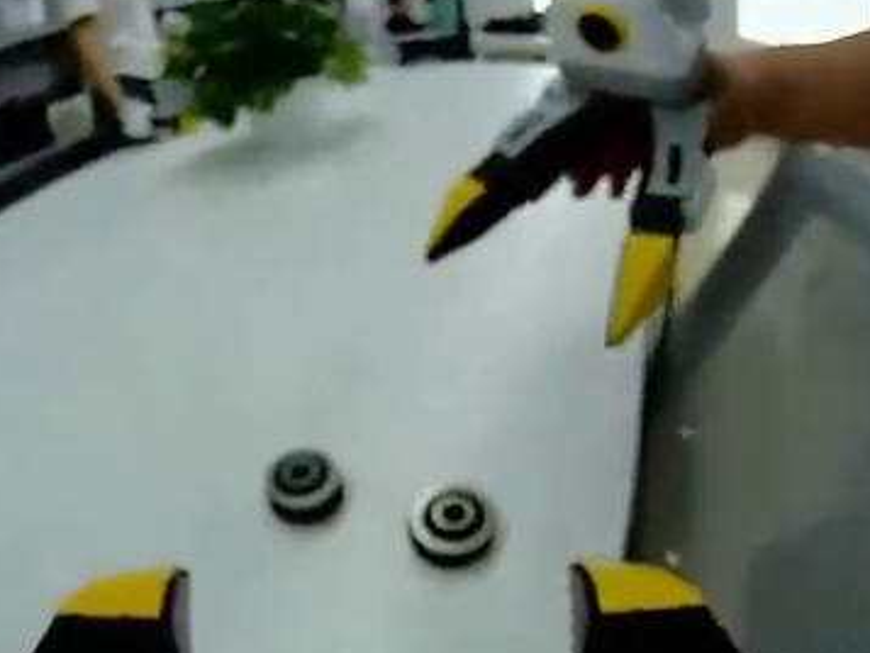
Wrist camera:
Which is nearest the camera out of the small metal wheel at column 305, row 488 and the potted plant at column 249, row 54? The small metal wheel.
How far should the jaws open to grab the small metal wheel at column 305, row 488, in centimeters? 4.1 centimeters.
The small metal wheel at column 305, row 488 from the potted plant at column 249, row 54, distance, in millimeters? 731 millimeters.
